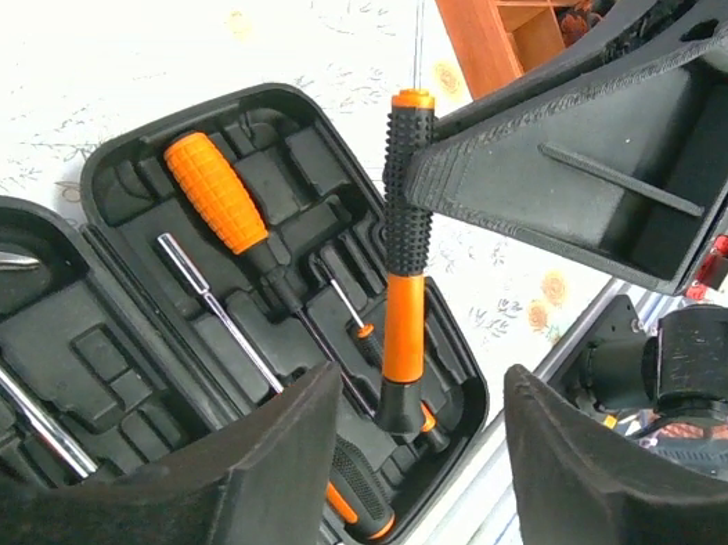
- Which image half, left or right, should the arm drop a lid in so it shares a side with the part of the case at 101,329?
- Left.
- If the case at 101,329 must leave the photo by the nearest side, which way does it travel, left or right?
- Left.
